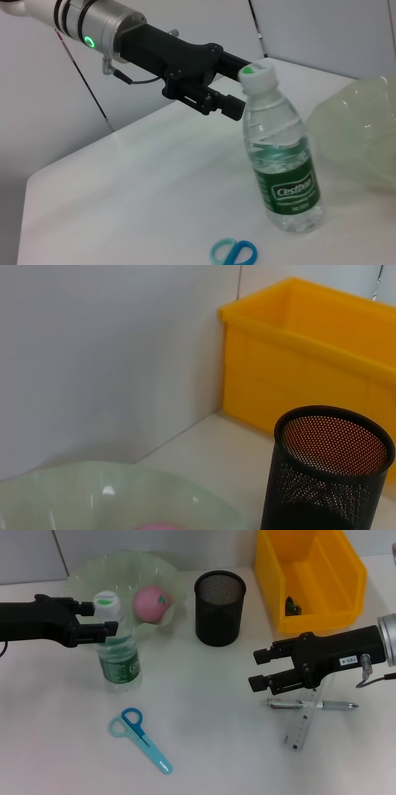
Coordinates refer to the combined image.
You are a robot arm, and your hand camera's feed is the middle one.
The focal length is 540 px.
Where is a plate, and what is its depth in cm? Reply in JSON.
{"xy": [31, 515], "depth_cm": 36.8}
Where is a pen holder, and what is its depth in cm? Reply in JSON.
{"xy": [333, 489], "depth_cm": 34.3}
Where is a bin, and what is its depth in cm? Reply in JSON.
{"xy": [343, 364], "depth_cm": 45.5}
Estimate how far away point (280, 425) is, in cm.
38.1
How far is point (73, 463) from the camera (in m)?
0.423
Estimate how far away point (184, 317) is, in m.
0.471
